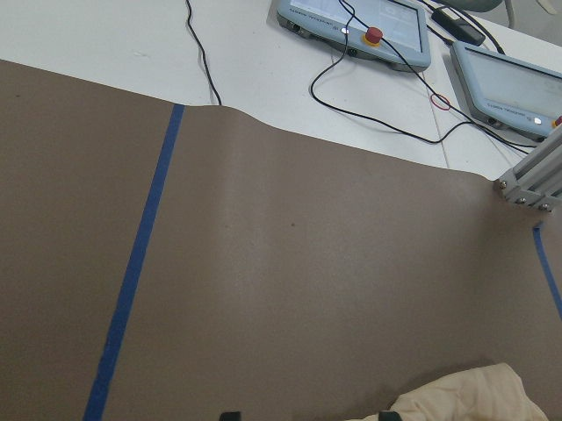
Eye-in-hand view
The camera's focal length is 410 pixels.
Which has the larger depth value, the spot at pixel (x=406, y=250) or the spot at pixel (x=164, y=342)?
the spot at pixel (x=406, y=250)

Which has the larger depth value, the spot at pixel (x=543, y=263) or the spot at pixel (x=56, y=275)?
the spot at pixel (x=543, y=263)

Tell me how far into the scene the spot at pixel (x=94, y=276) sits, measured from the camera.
28.6 centimetres

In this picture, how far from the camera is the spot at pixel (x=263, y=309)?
31.0 centimetres

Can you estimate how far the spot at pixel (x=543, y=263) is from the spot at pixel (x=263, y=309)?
31.4 centimetres

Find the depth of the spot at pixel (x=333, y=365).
30.1 centimetres

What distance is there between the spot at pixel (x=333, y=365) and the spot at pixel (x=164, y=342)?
12.2 centimetres

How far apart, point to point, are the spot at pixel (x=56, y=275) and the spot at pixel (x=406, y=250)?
29.0 centimetres

